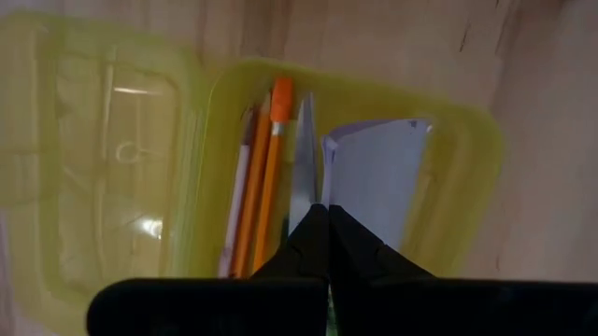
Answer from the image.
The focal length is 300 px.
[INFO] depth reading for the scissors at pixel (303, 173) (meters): 0.18
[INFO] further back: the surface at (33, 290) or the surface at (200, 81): surface at (33, 290)
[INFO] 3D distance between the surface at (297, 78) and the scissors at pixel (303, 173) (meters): 0.05
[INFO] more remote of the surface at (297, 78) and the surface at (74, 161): surface at (74, 161)
